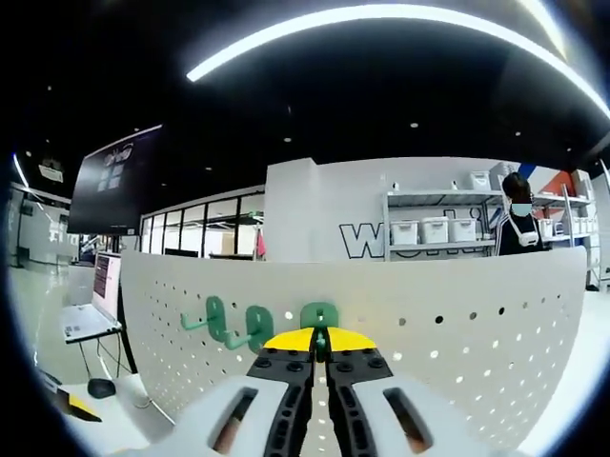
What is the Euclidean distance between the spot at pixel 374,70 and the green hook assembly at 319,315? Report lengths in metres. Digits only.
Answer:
2.23
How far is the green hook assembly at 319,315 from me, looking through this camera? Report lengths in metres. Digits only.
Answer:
0.12
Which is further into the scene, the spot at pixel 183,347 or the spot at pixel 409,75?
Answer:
spot at pixel 409,75
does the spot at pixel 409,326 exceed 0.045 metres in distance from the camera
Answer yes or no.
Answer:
Yes
